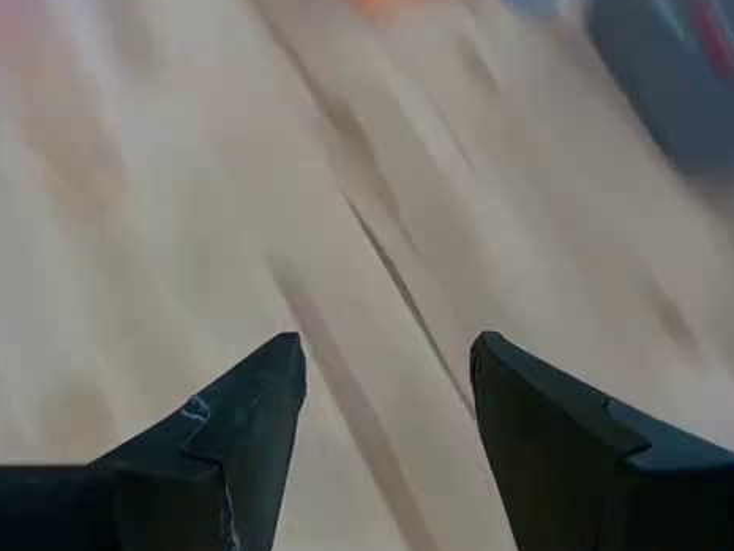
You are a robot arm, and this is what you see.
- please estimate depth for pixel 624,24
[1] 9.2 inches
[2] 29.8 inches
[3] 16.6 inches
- [1] 9.2 inches
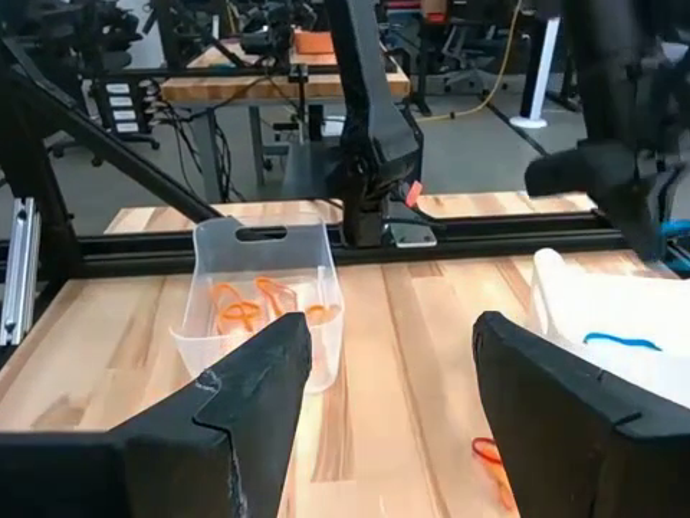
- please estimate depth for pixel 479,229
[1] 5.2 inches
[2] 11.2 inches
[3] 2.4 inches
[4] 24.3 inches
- [4] 24.3 inches
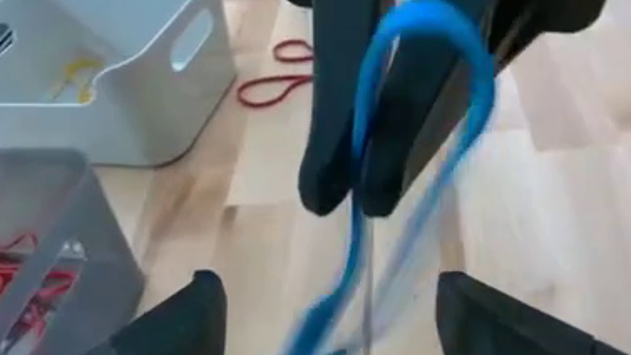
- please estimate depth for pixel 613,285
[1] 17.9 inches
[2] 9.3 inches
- [2] 9.3 inches
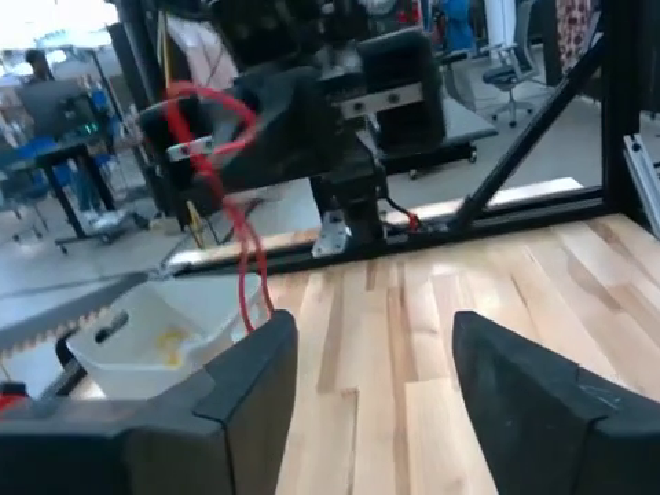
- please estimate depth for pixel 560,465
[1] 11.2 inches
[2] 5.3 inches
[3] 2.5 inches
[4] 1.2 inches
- [3] 2.5 inches
